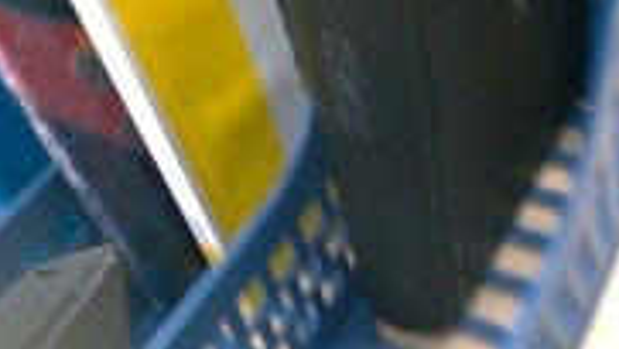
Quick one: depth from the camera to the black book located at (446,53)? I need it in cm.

20 centimetres.

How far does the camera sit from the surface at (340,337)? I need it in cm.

28 centimetres.

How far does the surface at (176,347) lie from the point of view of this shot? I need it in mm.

203 millimetres.

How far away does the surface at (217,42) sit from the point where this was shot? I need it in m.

0.23 metres.

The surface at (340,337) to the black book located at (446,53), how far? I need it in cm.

13 centimetres.

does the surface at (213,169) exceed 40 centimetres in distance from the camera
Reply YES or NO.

NO.

